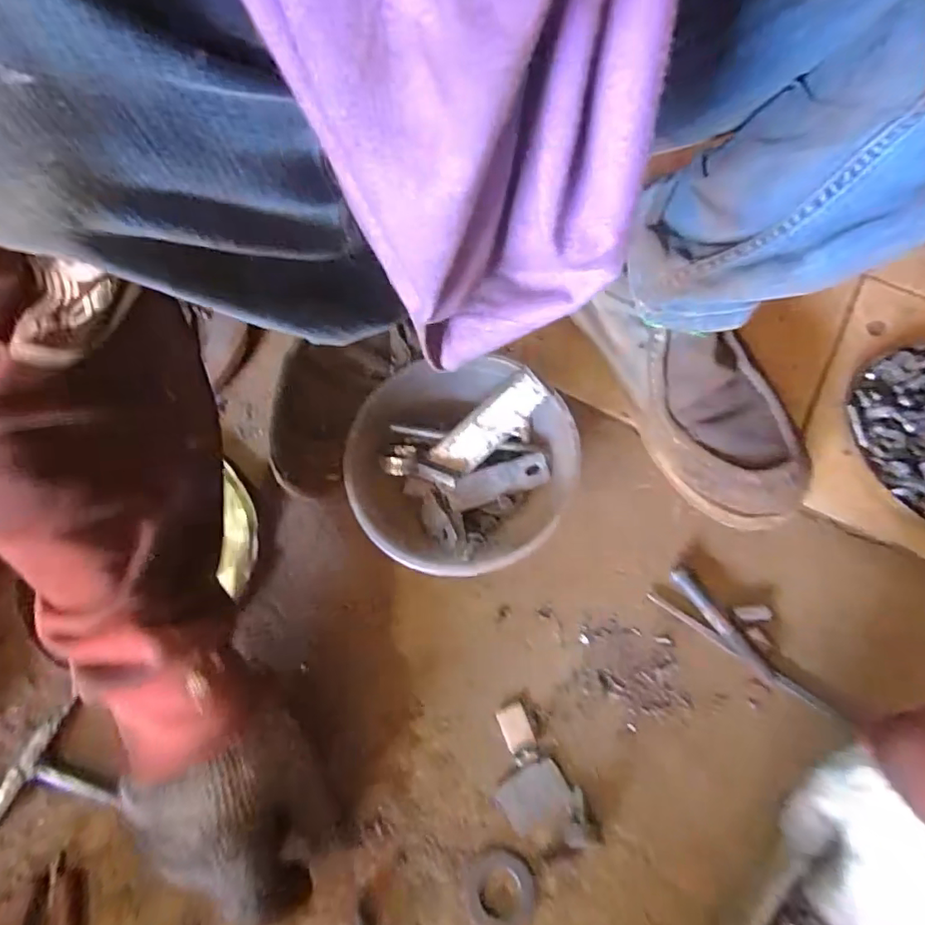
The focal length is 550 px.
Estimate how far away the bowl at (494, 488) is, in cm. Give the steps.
Opposite edges: (343, 465), (581, 465)
Physical span ≈ 19.0 cm
Span in pixels = 581 − 343 = 238 px
Distance from the camera = focal length × physical span / span in pixels = 550 × 19.0 / 238 = 43.9 cm
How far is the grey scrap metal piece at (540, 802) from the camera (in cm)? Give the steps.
Opposite edges: (530, 760), (584, 848)
Physical span ≈ 7.0 cm
Span in pixels = √((584 − 530)² + (848 − 760)²) = 103 px
Distance from the camera = focal length × physical span / span in pixels = 550 × 7.0 / 103 = 37.4 cm
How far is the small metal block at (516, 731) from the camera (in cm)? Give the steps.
Opposite edges: (507, 704), (524, 750)
Physical span ≈ 3.5 cm
Span in pixels = √((524 − 507)² + (750 − 704)²) = 49 px
Distance from the camera = focal length × physical span / span in pixels = 550 × 3.5 / 49 = 39.3 cm
